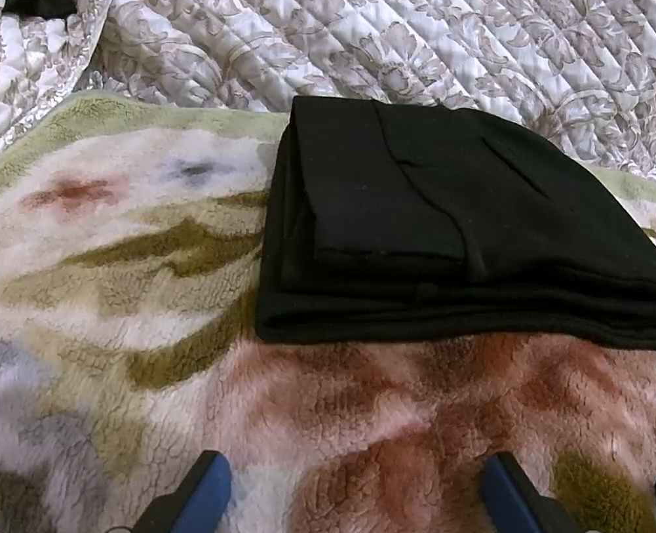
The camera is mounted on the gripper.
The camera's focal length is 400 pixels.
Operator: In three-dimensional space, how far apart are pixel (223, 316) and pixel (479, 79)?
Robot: 13.4 inches.
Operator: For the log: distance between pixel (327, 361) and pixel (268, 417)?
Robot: 1.2 inches.
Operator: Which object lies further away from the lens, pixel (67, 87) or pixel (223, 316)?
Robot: Pixel (67, 87).
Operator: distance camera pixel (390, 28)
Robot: 12.9 inches.
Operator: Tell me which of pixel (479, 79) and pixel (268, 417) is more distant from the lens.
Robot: Pixel (479, 79).
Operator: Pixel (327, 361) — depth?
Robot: 5.3 inches.
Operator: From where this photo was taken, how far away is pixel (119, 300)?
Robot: 5.7 inches.
